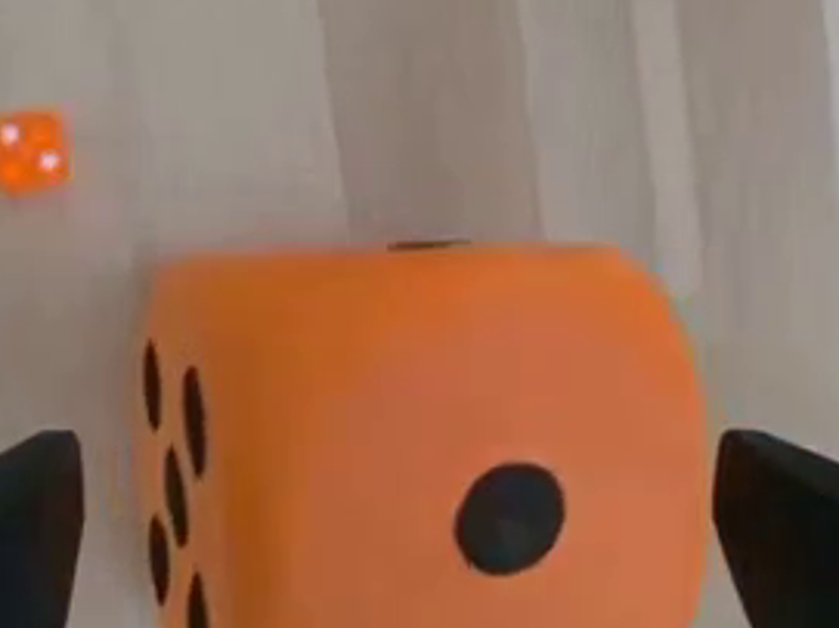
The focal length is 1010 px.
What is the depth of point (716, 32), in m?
0.253
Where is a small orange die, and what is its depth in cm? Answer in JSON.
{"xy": [23, 143], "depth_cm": 19.7}
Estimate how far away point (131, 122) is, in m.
0.204
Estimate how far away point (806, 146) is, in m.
0.264
